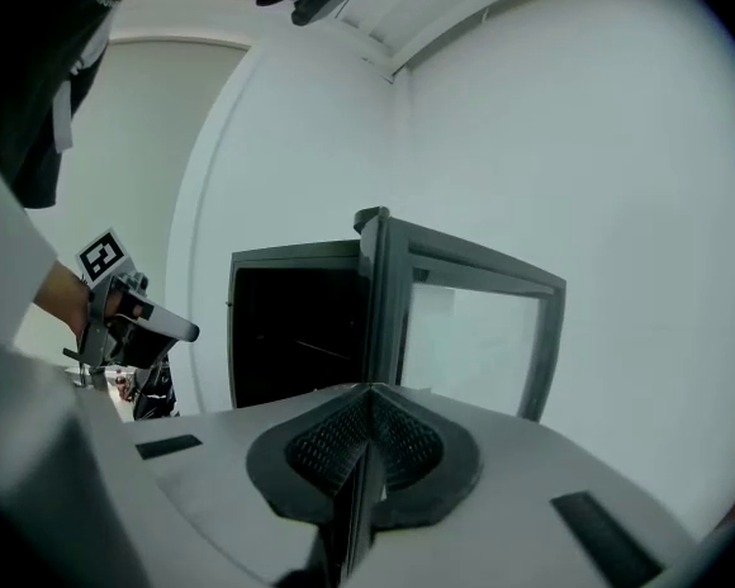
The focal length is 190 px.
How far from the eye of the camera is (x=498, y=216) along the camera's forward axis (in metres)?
0.607

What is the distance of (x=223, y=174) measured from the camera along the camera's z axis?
1.990 feet

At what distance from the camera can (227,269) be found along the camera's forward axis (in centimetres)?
66.3

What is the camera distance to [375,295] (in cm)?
13.6

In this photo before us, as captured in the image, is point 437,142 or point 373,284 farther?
point 437,142

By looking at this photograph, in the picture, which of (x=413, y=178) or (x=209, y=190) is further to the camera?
(x=413, y=178)

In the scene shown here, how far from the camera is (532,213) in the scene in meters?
0.504

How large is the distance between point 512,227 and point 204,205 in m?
1.171

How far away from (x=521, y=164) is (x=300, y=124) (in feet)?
3.316

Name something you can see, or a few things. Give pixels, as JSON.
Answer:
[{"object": "fridge door", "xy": [469, 321]}]

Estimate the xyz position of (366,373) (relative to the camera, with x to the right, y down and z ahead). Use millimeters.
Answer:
(-1, 58, 135)

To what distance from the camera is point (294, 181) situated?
77.7cm

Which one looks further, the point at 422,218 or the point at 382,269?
the point at 422,218

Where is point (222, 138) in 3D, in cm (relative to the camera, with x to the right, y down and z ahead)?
(-63.1, -66.9, 57.1)

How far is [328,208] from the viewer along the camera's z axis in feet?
2.889

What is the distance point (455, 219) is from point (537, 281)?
619mm

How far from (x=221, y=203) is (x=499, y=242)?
1092 mm

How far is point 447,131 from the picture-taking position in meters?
0.744
